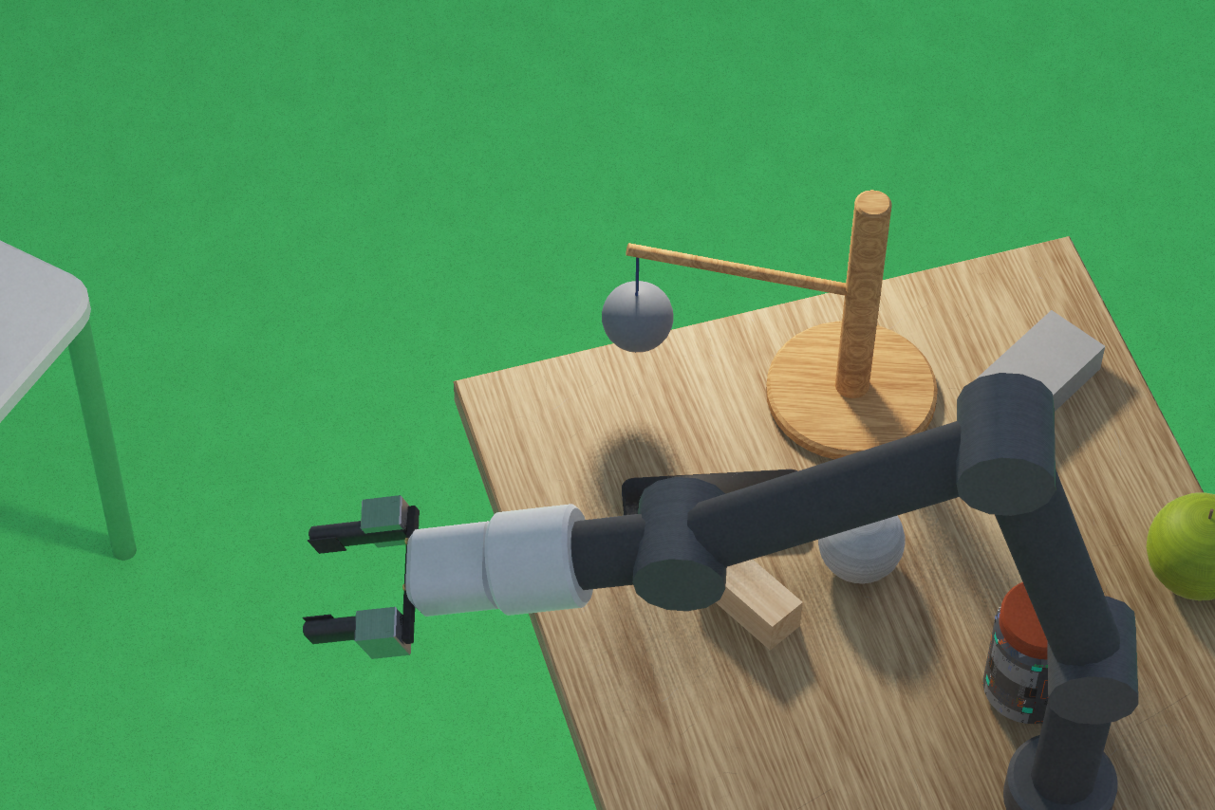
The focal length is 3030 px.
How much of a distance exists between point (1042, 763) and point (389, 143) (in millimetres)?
1916

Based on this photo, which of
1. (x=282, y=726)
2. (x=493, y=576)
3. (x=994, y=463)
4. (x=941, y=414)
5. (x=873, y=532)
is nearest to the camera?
(x=994, y=463)

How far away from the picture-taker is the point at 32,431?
11.831ft

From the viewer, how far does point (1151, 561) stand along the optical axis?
2.32 meters

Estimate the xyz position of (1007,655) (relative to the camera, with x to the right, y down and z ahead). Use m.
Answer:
(0.292, 0.183, 2.211)

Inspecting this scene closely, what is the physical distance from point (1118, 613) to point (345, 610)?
5.025 feet

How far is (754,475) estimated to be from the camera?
7.870 ft

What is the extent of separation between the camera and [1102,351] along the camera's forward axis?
2455 millimetres

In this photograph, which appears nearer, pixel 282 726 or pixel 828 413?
pixel 828 413

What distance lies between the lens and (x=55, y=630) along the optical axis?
3435 mm

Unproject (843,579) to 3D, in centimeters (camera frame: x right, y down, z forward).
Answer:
(18.1, 13.4, 232.8)

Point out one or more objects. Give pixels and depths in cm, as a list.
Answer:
- block (760, 603): 229.5 cm

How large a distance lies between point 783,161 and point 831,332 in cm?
141.9

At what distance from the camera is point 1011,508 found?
6.198 ft

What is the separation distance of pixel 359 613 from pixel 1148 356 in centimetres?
185.6

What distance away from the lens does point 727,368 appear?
2475 mm

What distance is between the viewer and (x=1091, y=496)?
239.9cm

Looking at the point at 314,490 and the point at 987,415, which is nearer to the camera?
the point at 987,415
